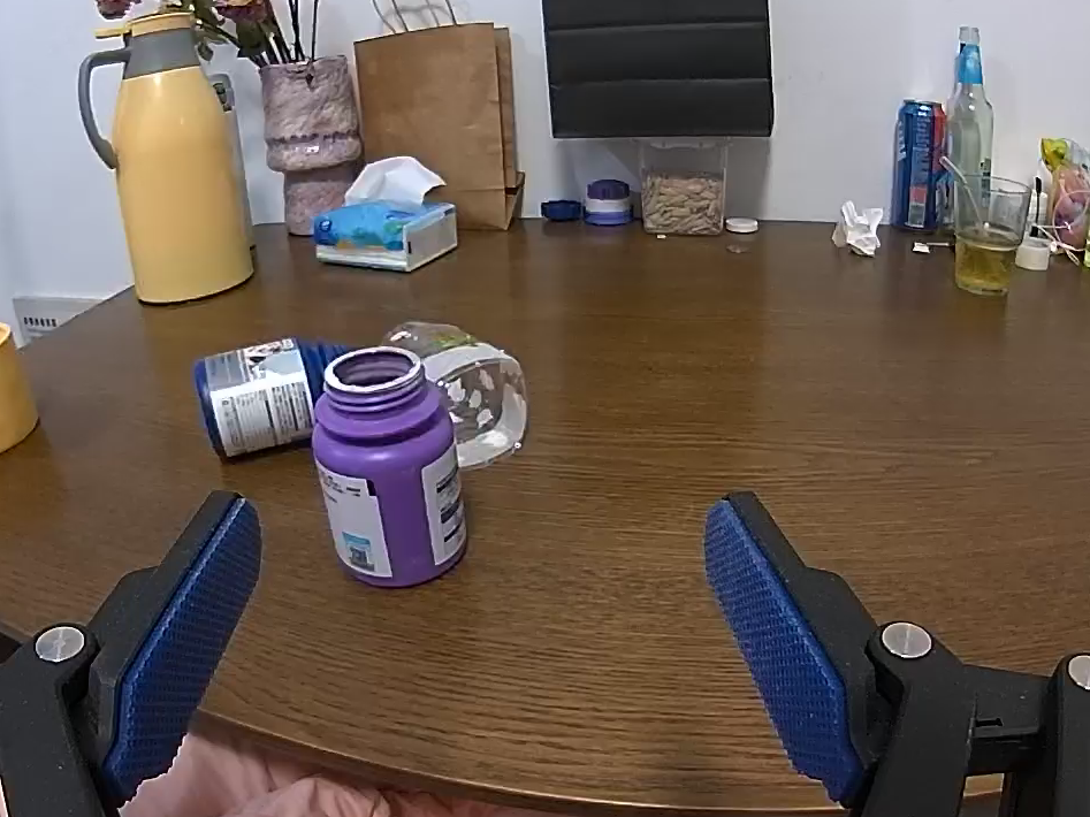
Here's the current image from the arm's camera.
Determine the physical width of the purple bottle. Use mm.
About 60 mm
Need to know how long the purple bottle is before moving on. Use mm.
About 109 mm
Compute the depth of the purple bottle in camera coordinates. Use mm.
About 276 mm
